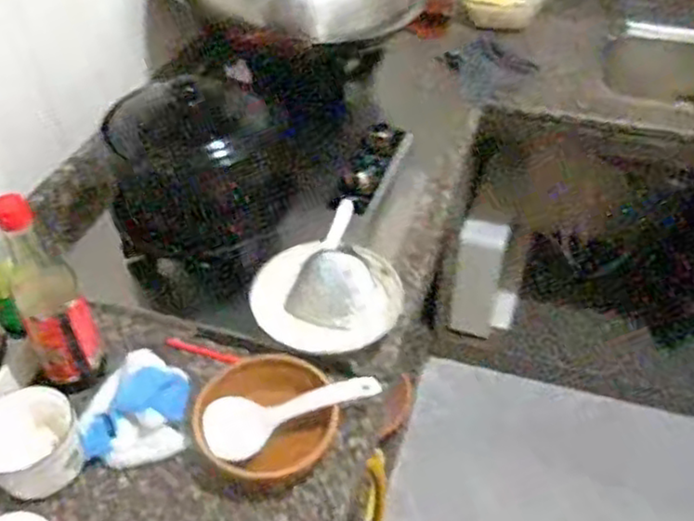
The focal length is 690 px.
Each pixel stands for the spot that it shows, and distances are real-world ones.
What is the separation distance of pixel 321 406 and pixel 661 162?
1028 millimetres

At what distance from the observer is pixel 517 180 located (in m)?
1.640

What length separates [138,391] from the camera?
721mm

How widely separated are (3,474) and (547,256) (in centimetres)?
134.0

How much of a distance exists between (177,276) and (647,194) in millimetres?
1057

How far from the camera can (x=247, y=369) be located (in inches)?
29.67

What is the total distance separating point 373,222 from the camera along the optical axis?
95.7 centimetres

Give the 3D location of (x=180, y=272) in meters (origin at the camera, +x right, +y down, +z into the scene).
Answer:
(-0.229, 0.016, 0.946)

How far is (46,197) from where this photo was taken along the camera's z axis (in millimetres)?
946

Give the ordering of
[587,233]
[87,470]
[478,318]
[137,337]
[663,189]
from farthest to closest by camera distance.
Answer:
[478,318], [587,233], [663,189], [137,337], [87,470]

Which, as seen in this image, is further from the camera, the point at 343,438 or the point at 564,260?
the point at 564,260

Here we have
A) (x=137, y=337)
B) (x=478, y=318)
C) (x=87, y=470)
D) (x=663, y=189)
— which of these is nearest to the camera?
(x=87, y=470)

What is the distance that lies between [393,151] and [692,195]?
2.460 feet

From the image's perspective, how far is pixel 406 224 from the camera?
967 mm

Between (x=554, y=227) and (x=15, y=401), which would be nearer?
(x=15, y=401)

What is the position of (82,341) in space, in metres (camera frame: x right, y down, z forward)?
(-0.285, 0.087, 0.738)

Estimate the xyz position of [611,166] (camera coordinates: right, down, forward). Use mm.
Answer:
(578, -204, 1496)

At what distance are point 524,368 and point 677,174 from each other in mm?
630

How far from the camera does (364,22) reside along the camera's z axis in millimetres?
1135

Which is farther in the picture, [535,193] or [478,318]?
[478,318]

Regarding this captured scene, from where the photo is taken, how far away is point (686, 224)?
1492mm

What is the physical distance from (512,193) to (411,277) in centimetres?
83.3

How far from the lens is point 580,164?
1.535 m
